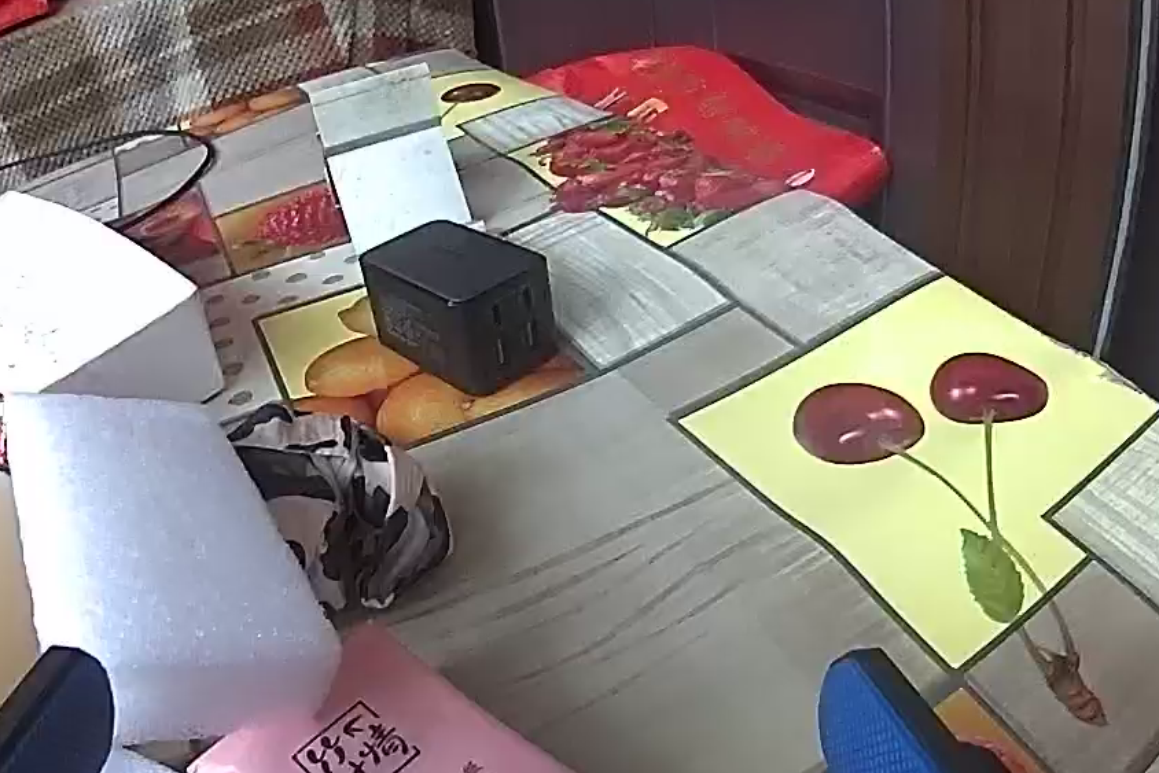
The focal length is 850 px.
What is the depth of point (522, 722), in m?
0.176
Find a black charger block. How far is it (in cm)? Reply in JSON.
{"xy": [463, 302], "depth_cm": 26.4}
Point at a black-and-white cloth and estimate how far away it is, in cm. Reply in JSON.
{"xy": [353, 508], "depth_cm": 20.6}
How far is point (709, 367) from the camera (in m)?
0.270
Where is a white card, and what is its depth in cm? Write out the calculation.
Pixel: (394, 179)
Opposite edges: (329, 170), (446, 136)
Size in pixels = sqrt((446 - 329)**2 + (170 - 136)**2) = 122 px
True size ~ 5.6 cm
Distance = focal length * true size / size in pixels = 850 * 5.6 / 122 = 39.0 cm
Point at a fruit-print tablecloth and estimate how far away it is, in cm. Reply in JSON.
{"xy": [751, 577], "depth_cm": 19.6}
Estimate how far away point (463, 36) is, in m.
0.763
